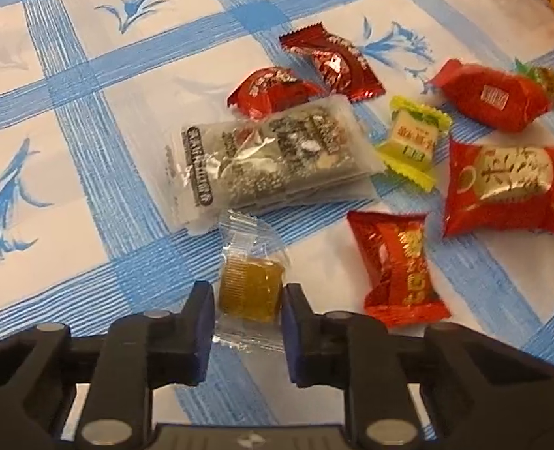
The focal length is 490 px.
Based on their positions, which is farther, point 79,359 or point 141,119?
point 141,119

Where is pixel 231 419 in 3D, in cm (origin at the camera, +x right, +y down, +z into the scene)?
(-1.5, 6.9, 16.2)

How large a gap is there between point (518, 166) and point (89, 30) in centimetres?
24.1

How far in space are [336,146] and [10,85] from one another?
181mm

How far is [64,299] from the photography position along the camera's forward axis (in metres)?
0.18

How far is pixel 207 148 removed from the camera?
191mm

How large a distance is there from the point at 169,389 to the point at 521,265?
0.15 meters

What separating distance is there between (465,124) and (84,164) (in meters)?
0.19

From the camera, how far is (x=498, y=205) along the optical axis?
186mm

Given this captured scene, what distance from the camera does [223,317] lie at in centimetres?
15.9

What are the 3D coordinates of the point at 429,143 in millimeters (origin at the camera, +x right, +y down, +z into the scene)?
(69, -36, 211)

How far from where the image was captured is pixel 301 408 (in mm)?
165

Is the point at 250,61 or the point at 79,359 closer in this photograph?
the point at 79,359

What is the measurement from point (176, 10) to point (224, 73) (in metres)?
0.07

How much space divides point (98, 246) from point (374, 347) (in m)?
0.14

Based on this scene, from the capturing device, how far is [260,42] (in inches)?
10.04

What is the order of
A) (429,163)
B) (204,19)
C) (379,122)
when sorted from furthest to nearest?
(204,19) > (379,122) > (429,163)

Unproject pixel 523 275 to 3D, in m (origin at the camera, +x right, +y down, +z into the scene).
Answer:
(0.108, 0.024, 0.194)

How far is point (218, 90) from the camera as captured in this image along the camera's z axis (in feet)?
0.77

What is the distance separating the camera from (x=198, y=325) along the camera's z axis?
109 mm

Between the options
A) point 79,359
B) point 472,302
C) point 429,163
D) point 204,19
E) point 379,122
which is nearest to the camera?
point 79,359

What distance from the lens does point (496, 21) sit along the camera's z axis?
0.28 meters

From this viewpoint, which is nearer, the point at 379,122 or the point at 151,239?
the point at 151,239
